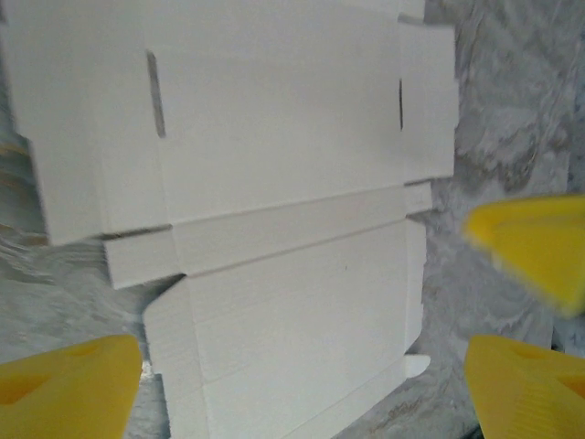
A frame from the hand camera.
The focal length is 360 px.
Taking 29 cm as the threshold, is the point at x=208, y=74 beyond it from the camera? (Y/N) N
Taking 20 cm as the threshold, is the point at x=475, y=331 beyond it from the camera? (Y/N) Y
Taking 20 cm as the threshold, is the point at x=102, y=140 beyond it from the camera? (Y/N) N
Taking 90 cm as the threshold, is the point at x=453, y=390 beyond it from the camera? (Y/N) N
Taking 10 cm as the threshold, is the point at x=152, y=198 beyond it from the camera? (Y/N) Y
Taking 7 cm as the threshold, is the point at x=80, y=43 beyond it from the camera? (Y/N) Y
Tell me the distance from the viewpoint to the point at x=294, y=338. Give it in centimeters. Reply in plain English. Roughly 24.5 cm from the viewpoint.
What distance separates the point at x=80, y=43 from the point at x=208, y=74 (centimeters)? Reply in plain English. It's about 6.0 cm.
